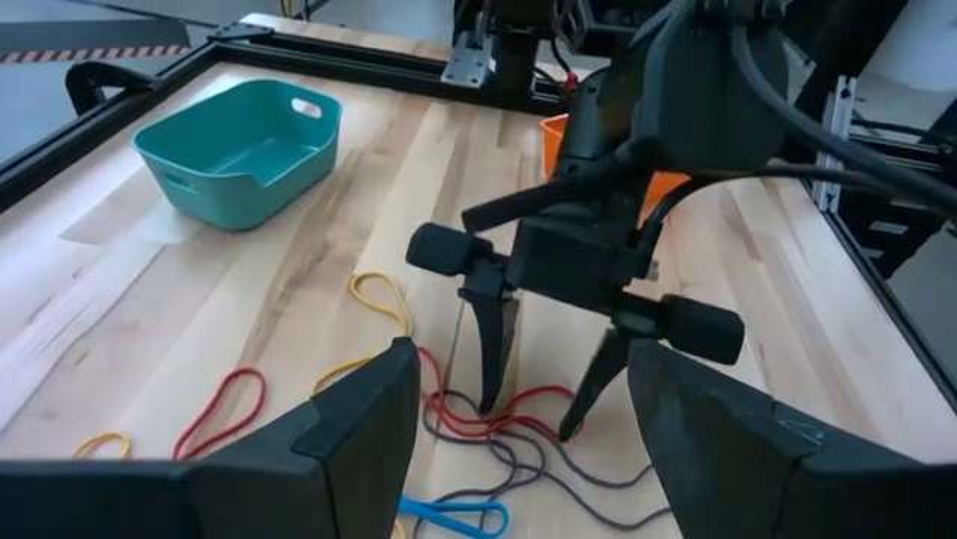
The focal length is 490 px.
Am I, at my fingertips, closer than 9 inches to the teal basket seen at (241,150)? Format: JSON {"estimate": false}
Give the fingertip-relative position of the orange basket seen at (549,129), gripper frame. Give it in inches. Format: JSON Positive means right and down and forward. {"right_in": 2.1, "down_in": -1.1, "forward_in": 15.2}
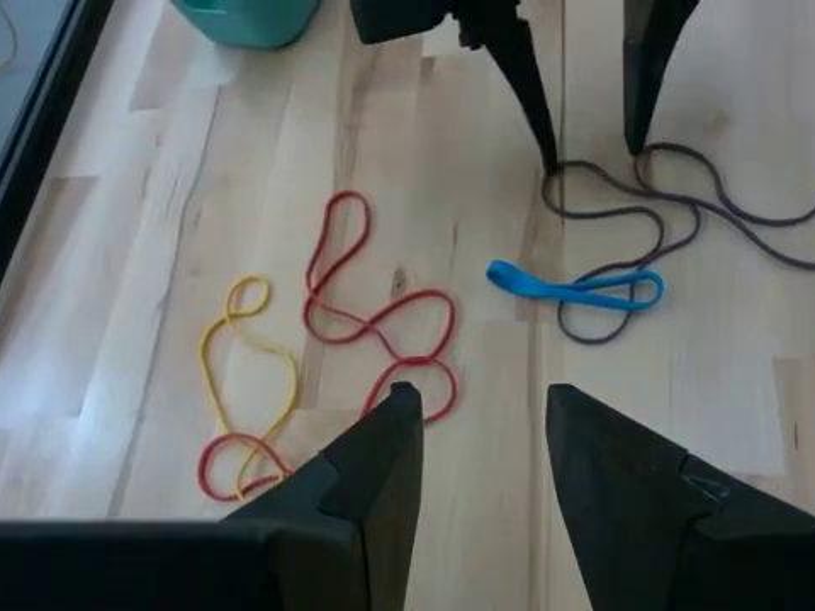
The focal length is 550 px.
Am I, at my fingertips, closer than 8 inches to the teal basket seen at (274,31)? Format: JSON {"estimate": false}
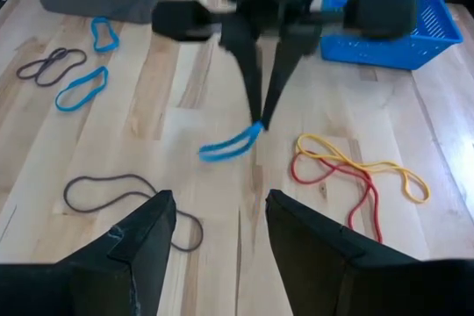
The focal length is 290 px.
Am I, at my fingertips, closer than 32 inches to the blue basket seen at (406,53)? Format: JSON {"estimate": true}
